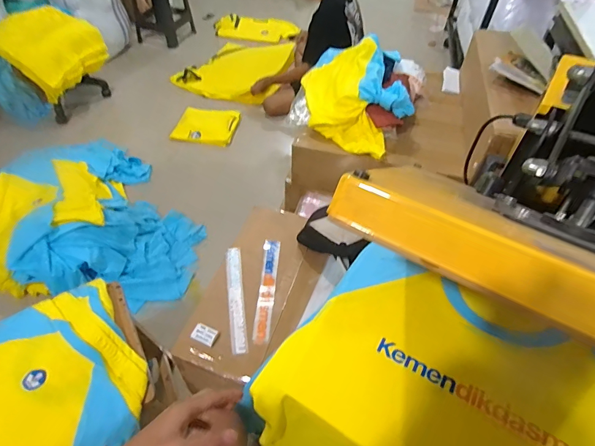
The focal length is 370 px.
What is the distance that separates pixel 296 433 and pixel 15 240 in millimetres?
1237

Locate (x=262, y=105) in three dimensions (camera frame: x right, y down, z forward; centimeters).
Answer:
(-22.1, -72.5, 228.9)

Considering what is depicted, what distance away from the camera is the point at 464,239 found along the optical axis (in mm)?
252

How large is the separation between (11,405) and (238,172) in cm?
137.4

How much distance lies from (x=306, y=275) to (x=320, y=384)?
15.68 inches

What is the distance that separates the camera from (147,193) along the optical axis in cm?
179.0

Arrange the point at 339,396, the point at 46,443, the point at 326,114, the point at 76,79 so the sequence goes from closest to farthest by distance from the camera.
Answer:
the point at 339,396 → the point at 46,443 → the point at 326,114 → the point at 76,79

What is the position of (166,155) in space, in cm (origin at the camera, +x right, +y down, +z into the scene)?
(-70.9, -36.3, 196.5)

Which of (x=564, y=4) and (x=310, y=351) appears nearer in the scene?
(x=310, y=351)

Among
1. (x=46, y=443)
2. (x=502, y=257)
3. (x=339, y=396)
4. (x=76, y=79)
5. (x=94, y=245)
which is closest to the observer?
(x=502, y=257)

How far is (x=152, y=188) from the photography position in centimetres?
182.7

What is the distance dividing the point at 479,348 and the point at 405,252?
30.4 cm

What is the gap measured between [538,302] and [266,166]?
5.427 ft

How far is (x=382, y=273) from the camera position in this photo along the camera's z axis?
563 millimetres

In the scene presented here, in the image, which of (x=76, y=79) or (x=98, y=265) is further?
(x=76, y=79)

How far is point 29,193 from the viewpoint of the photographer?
4.668ft

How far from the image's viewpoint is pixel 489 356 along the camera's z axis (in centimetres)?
48.5

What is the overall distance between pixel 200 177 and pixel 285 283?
120.0 cm

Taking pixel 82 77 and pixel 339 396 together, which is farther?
pixel 82 77

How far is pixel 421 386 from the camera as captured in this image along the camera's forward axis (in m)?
0.45

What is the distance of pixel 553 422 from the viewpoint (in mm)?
441

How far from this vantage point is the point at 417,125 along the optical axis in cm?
114.1

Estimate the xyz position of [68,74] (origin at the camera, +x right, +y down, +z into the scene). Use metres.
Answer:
(-1.371, -0.889, 2.124)
